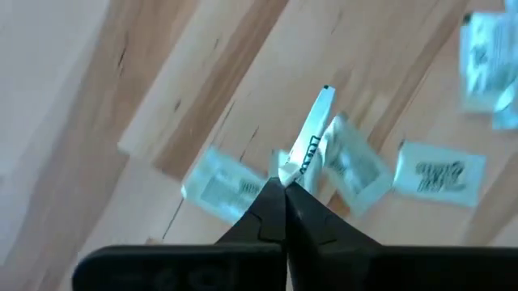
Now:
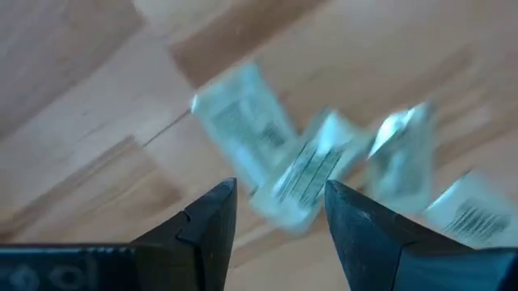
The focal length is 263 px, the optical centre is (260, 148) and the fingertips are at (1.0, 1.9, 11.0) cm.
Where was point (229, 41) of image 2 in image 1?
[189, 139]
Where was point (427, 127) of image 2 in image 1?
[350, 127]
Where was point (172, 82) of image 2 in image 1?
[163, 184]
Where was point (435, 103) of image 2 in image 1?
[344, 110]
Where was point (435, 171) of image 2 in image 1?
[380, 153]
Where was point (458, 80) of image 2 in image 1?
[349, 89]
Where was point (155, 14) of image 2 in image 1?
[134, 146]
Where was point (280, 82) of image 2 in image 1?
[237, 147]
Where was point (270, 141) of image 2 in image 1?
[249, 192]
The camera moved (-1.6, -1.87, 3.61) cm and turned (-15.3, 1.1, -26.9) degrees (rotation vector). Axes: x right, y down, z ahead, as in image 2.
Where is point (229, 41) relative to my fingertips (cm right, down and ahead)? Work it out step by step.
Same point in image 1: (189, 139)
Lens distortion: small
With the camera's turn undone = (189, 139) rotated by (15.3, -1.1, 26.9) degrees = (209, 33)
Parallax in x = 209 - 229 = -20 px
Pixels from centre = 209 - 260 = -51 px
Depth = (focal length * move right - pixels from centre * move ahead) / parallax = (263 * (-1.6) - (-51) * 3.61) / (-20) = (-420.8 - (-184.11)) / (-20) = -236.69 / (-20) = 11.8 cm
Right of the camera = (x - centre x) * depth / focal length = (229 - 260) * 11.8 / 263 = -1.4 cm
Down from the camera = (y - centre y) * depth / focal length = (41 - 148) * 11.8 / 263 = -4.8 cm
Offset = (right, down, depth) - fingertips = (-1.4, -4.8, 11.8) - (1.0, 1.9, 11.0) = (-2.4, -6.7, 0.8) cm
Between the fingers? no
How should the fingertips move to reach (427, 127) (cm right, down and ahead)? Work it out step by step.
Same point in image 1: (350, 127)
Lens distortion: small
With the camera's turn undone = (350, 127) rotated by (15.3, -1.1, 26.9) degrees = (364, 101)
Parallax in x = 364 - 427 = -63 px
Pixels from centre = 364 - 260 = 104 px
Depth = (focal length * move right - pixels from centre * move ahead) / parallax = (263 * (-1.6) - 104 * 3.61) / (-63) = (-420.8 - 375.44) / (-63) = -796.24 / (-63) = 12.6 cm
Right of the camera = (x - centre x) * depth / focal length = (427 - 260) * 12.6 / 263 = 8.0 cm
Down from the camera = (y - centre y) * depth / focal length = (127 - 148) * 12.6 / 263 = -1.0 cm
Offset = (right, down, depth) - fingertips = (8.0, -1.0, 12.6) - (1.0, 1.9, 11.0) = (7.0, -2.9, 1.6) cm
Between the fingers? no
